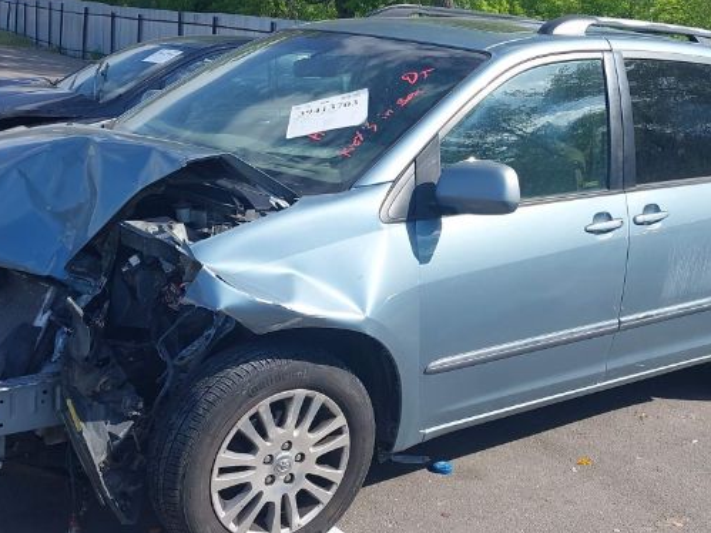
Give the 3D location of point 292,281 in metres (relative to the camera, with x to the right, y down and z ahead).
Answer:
(-0.21, 0.05, 3.70)

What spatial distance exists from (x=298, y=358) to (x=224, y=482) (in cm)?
48

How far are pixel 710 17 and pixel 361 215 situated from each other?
86.1 feet

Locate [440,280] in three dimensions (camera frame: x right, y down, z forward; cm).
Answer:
(32, 5, 405)

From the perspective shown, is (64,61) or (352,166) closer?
(352,166)

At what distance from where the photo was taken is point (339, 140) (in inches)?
168

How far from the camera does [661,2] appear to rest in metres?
27.3

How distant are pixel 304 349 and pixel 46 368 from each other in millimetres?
841

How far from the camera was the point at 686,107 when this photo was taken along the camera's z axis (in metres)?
5.15

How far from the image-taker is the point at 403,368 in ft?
13.2

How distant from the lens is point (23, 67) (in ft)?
93.5

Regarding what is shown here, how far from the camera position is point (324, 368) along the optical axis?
12.5 feet

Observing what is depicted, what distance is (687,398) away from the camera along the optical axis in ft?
19.2

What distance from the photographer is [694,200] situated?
16.5 feet

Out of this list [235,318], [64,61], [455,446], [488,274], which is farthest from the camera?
[64,61]

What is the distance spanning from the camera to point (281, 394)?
373 centimetres

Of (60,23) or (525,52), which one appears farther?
(60,23)

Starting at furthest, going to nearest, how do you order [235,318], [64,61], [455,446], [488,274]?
[64,61] > [455,446] > [488,274] > [235,318]

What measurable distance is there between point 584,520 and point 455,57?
6.42 ft

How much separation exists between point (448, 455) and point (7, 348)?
199 centimetres

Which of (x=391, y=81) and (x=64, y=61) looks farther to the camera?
(x=64, y=61)

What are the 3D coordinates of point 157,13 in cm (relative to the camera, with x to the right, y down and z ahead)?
(-552, -709, 3143)

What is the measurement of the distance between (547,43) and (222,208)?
162cm
